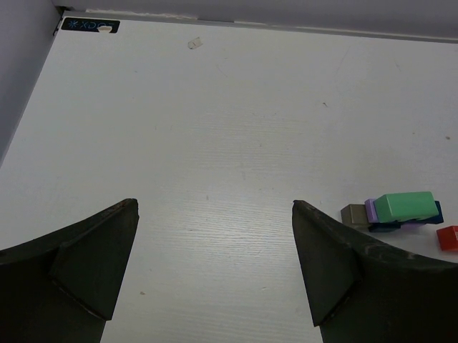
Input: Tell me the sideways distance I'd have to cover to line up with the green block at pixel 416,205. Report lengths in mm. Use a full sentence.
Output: Compared with the fingertips, the green block at pixel 416,205 sits off to the side by 237 millimeters right.
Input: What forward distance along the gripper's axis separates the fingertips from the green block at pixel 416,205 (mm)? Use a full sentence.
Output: The forward distance from the fingertips along the gripper's axis to the green block at pixel 416,205 is 104 millimeters.
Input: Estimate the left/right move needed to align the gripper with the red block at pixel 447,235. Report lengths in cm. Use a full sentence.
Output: The arm's lateral step to align the jaws with the red block at pixel 447,235 is 31.1 centimeters right.
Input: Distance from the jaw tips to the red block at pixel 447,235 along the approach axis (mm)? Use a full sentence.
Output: Depth-wise, along the approach, the red block at pixel 447,235 lies in front of the fingers by 97 millimeters.
